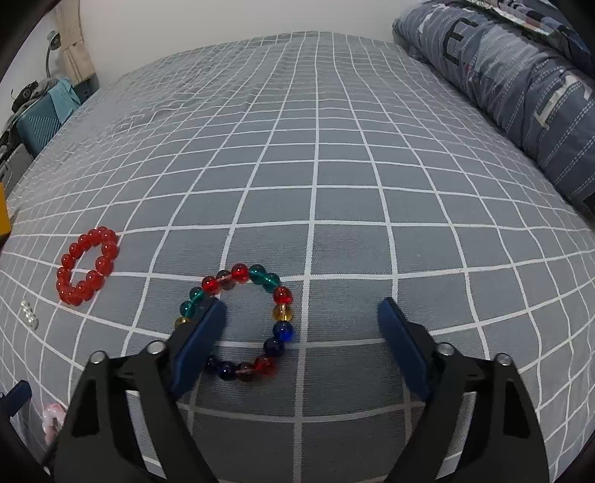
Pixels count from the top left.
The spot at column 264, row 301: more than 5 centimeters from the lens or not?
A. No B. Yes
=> B
